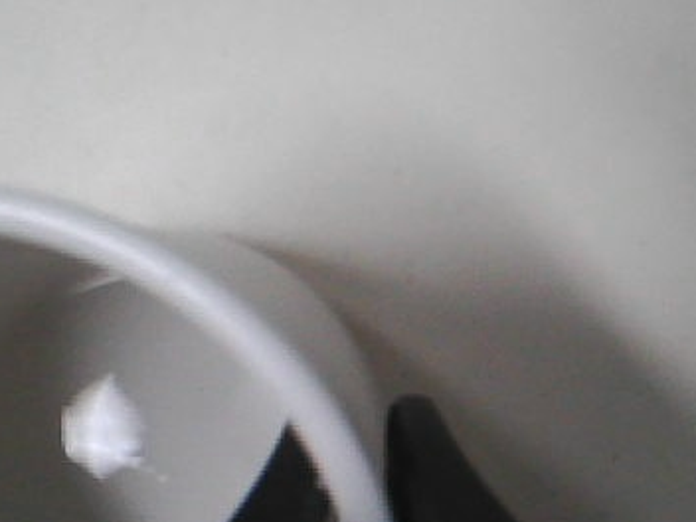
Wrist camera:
Prompt: Which sits in front relative to the camera, the spot at pixel (89, 20) or the spot at pixel (263, 356)? Answer in a sentence.
Response: The closer one is the spot at pixel (263, 356).

Prompt: Please determine whether the spot at pixel (343, 463) is closer to the camera than the spot at pixel (163, 76).
Response: Yes.

Prompt: what depth is the spot at pixel (416, 174) at
Tell me briefly.
Response: Depth: 0.182 m.

